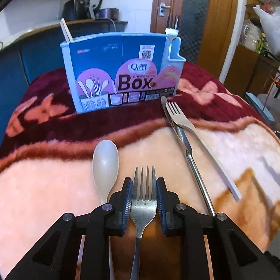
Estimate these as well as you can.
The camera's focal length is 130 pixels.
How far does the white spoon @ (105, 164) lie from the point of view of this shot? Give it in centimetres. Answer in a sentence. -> The range from the camera to the white spoon @ (105, 164) is 13.0cm.
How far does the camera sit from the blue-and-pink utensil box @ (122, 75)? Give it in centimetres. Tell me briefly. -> The depth of the blue-and-pink utensil box @ (122, 75) is 16.5cm.
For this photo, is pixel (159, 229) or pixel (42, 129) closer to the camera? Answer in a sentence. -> In the depth comparison of pixel (159, 229) and pixel (42, 129), the closer one is pixel (159, 229).
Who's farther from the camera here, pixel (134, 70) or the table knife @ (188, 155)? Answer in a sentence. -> Comparing the table knife @ (188, 155) and pixel (134, 70), the more distant object is pixel (134, 70).
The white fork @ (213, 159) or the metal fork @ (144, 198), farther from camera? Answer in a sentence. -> In terms of distance to the camera, between the white fork @ (213, 159) and the metal fork @ (144, 198) the larger belongs to the white fork.
